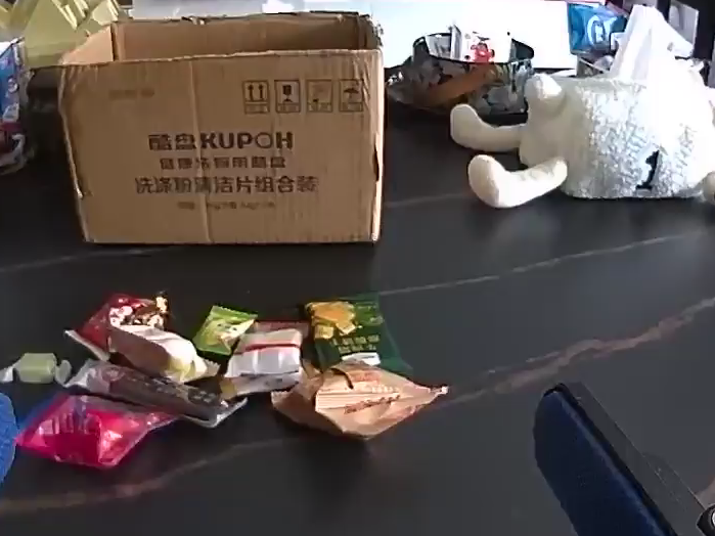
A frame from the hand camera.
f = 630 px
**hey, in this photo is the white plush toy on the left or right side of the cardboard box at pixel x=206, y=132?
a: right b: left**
a

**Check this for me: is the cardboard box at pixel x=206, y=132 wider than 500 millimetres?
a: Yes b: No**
b

